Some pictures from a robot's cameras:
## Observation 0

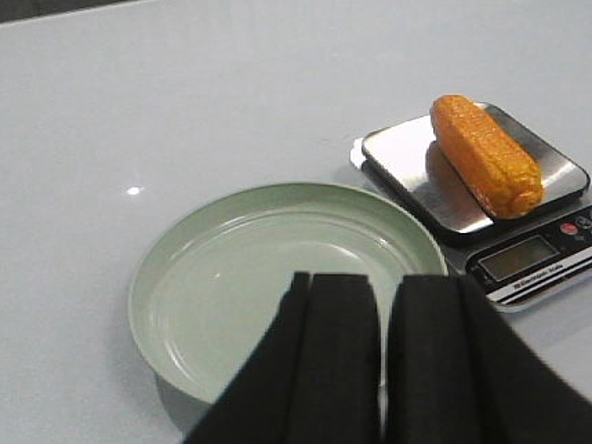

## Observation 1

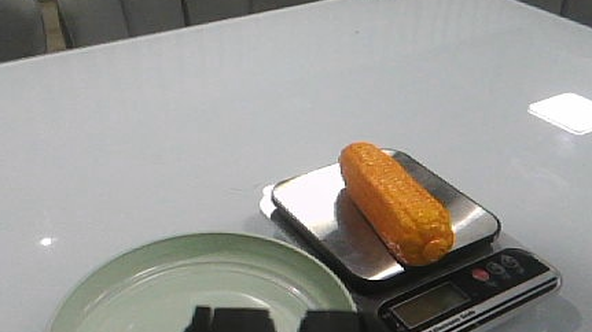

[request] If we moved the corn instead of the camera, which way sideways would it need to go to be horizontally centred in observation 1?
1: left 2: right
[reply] 1
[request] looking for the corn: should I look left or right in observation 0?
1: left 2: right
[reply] 2
